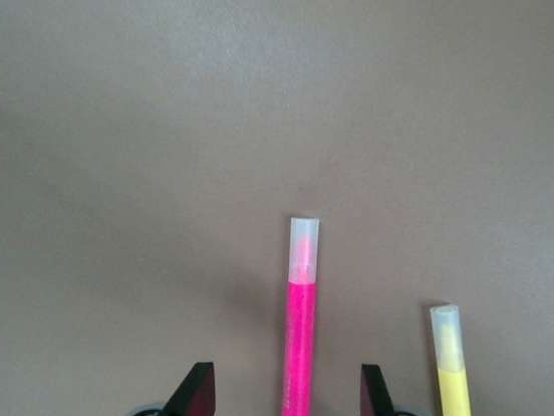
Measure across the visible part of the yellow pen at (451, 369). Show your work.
Physical size ~ 1.5 cm
Endpoints: (438, 372), (465, 368)
Size in the image = sqrt((465 - 438)**2 + (372 - 368)**2) = 27 px
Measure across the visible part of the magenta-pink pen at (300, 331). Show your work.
Physical size ~ 1.4 cm
Endpoints: (286, 331), (312, 332)
Size in the image = sqrt((312 - 286)**2 + (332 - 331)**2) = 26 px
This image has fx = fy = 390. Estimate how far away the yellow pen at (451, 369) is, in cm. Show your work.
Distance from the camera = focal length * physical size / size in the image = 390 * 1.5 / 27 = 21.7 cm
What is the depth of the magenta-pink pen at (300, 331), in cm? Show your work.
Distance from the camera = focal length * physical size / size in the image = 390 * 1.4 / 26 = 21.0 cm
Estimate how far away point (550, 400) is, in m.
0.227
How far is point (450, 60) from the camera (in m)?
0.203
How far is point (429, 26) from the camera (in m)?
0.201
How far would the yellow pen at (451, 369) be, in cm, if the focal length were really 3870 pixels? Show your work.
Distance from the camera = focal length * physical size / size in the image = 3870 * 1.5 / 27 = 215.0 cm
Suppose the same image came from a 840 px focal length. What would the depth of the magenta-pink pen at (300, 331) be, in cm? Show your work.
Distance from the camera = focal length * physical size / size in the image = 840 * 1.4 / 26 = 45.2 cm
